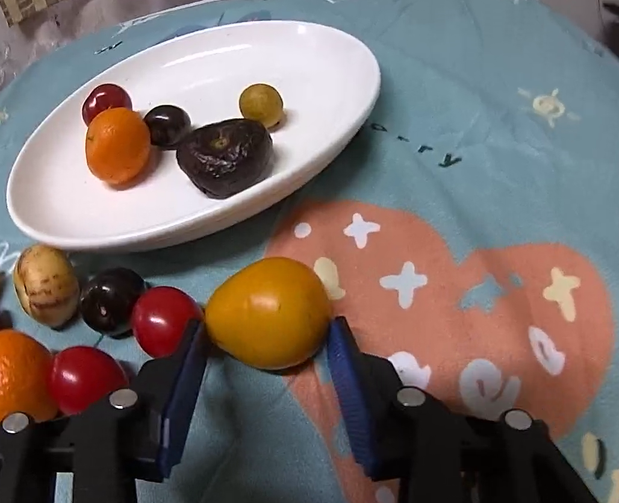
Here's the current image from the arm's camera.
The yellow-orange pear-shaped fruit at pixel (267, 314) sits 11.0 centimeters from the camera.
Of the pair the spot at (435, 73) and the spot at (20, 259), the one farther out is the spot at (435, 73).
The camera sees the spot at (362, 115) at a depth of 16.0 centimeters.
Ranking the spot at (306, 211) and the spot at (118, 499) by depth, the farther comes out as the spot at (306, 211).
